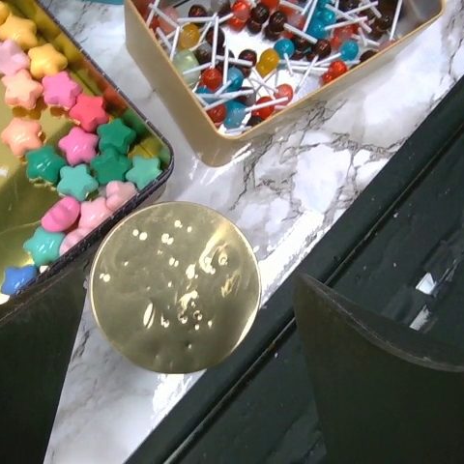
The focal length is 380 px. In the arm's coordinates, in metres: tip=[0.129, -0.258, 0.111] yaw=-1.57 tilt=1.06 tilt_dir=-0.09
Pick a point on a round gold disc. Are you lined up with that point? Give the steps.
Round gold disc: at (175, 287)
Spot straight below the gripper: (177, 287)
Error right in the image ≈ -0.001 m
Error up in the image ≈ 0.000 m
Image right, in the arm's axes = (cos(yaw), sin(yaw)) = (cos(-1.57), sin(-1.57)) = (0.001, -1.000)
Image up, in the arm's axes = (-sin(yaw), cos(yaw)) = (1.000, 0.001)
Move = error right × image right + error up × image up = -0.001 × (0.001, -1.000) + 0.000 × (1.000, 0.001) = (0.000, 0.001) m
Goal = tip + move = (0.129, -0.258) + (0.000, 0.001) = (0.129, -0.257) m
Distance to move = √(0.000² + 0.001²) = 0.001 m
Lined up (within 0.02 m)? 0.001 < 0.02, so yes
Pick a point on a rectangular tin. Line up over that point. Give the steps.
Rectangular tin: at (171, 97)
Spot straight below the gripper: (177, 287)
Error right in the image ≈ 0.000 m
Error up in the image ≈ 0.122 m
Image right, in the arm's axes = (cos(yaw), sin(yaw)) = (cos(-1.57), sin(-1.57)) = (0.001, -1.000)
Image up, in the arm's axes = (-sin(yaw), cos(yaw)) = (1.000, 0.001)
Move = error right × image right + error up × image up = 0.000 × (0.001, -1.000) + 0.122 × (1.000, 0.001) = (0.122, 0.000) m
Goal = tip + move = (0.129, -0.258) + (0.122, 0.000) = (0.251, -0.258) m
Distance to move = √(0.122² + 0.000²) = 0.122 m
Already lined up (within 0.02 m)? 0.122 ≥ 0.02, so no
